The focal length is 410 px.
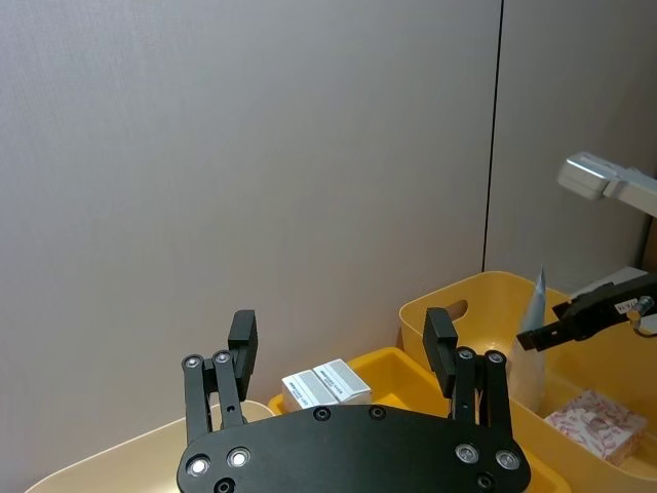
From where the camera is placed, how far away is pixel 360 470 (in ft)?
0.365

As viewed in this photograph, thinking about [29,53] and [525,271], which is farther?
[525,271]

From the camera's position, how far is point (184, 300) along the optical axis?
38.4cm

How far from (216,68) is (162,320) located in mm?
232

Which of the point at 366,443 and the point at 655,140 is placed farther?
the point at 655,140

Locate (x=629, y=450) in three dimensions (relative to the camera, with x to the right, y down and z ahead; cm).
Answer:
(31.7, 21.2, 42.0)

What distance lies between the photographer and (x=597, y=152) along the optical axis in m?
0.642

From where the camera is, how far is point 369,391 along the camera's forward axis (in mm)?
407

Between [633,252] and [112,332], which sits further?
[633,252]

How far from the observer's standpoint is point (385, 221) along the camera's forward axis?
18.64 inches

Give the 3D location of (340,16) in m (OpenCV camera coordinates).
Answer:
(0.012, -0.214, 0.370)

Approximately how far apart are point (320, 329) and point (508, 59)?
15.63 inches

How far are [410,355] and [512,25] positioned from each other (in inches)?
16.37

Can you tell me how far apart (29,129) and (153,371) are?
234mm

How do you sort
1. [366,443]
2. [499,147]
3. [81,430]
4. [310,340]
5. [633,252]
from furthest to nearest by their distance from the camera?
1. [633,252]
2. [499,147]
3. [310,340]
4. [81,430]
5. [366,443]

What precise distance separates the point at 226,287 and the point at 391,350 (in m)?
0.233

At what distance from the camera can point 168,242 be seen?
1.183 feet

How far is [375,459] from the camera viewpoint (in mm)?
114

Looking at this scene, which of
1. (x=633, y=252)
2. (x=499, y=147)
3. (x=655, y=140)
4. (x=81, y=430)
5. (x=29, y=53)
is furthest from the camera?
(x=633, y=252)

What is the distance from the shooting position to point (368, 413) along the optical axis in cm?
12.7

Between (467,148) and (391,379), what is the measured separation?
1.015 feet

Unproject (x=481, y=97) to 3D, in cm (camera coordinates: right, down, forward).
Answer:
(18.7, -18.3, 48.5)

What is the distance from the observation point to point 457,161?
19.68 inches
